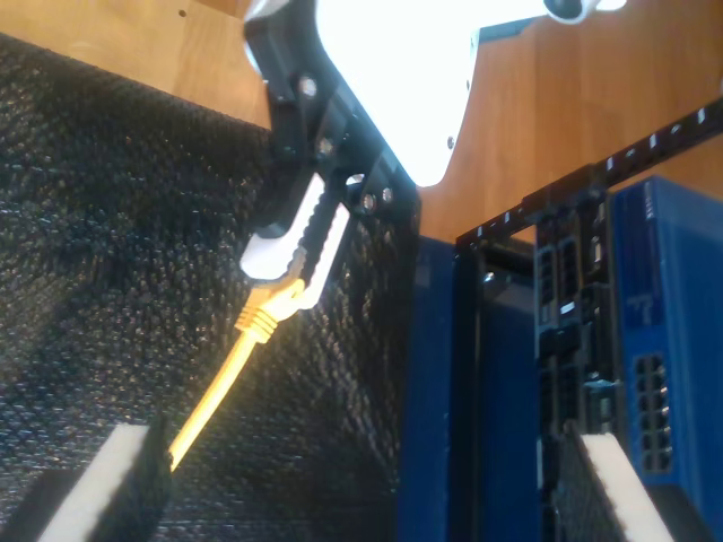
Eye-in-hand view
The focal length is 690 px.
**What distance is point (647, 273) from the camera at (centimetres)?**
It's 53.9 centimetres away.

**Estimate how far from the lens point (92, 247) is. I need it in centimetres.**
About 52.4 centimetres from the camera.

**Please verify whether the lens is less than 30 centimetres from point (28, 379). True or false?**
false

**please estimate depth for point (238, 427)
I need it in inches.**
Approximately 21.9 inches.

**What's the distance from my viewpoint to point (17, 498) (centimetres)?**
It's 46.4 centimetres away.

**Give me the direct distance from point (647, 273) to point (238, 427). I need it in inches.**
Around 13.6 inches, point to point.

